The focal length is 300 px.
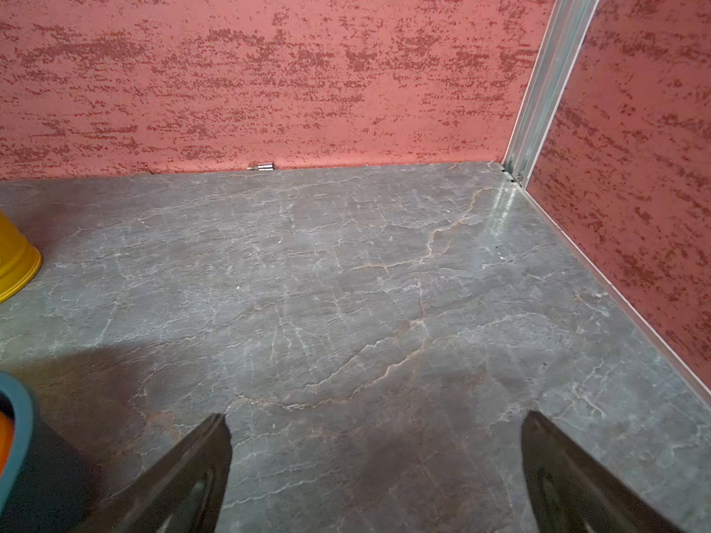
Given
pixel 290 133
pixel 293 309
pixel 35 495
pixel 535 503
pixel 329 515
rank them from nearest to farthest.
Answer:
pixel 535 503
pixel 35 495
pixel 329 515
pixel 293 309
pixel 290 133

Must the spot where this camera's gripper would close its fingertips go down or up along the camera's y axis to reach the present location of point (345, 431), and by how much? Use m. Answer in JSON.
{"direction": "down", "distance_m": 0.044}

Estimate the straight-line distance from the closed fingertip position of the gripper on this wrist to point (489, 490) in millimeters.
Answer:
114

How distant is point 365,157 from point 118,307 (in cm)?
33.6

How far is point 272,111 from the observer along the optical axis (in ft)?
1.290

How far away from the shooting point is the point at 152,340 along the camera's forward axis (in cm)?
22.8

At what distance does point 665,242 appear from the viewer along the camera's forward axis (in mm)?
269

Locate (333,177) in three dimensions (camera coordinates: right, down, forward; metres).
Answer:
(-0.028, -0.109, 0.390)

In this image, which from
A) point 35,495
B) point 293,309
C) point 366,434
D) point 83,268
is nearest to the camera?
point 35,495

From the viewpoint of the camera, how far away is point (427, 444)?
177 millimetres

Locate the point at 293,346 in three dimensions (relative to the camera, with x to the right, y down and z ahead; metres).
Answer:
(-0.045, 0.055, 0.223)

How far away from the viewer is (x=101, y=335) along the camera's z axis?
9.12 inches

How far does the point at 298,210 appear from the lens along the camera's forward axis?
1.116ft

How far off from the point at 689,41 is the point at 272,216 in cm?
40.9

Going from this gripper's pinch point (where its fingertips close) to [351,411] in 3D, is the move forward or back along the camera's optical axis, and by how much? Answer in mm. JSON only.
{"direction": "forward", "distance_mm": 95}

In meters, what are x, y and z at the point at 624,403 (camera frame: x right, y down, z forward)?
(0.178, 0.085, 0.189)

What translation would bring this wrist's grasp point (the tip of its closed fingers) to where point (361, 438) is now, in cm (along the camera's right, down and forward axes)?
(-0.1, 4.6, 8.5)

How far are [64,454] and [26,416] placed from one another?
4.1 cm

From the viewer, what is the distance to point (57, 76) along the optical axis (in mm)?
350

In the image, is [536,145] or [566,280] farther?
[536,145]

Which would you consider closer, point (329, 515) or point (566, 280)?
point (329, 515)

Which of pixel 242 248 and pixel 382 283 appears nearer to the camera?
pixel 382 283

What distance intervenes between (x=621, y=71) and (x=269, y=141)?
418 mm

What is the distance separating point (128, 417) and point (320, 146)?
1.162 feet

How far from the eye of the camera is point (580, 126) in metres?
0.354

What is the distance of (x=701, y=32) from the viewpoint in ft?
0.757

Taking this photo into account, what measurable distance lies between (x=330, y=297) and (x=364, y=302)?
0.029 m
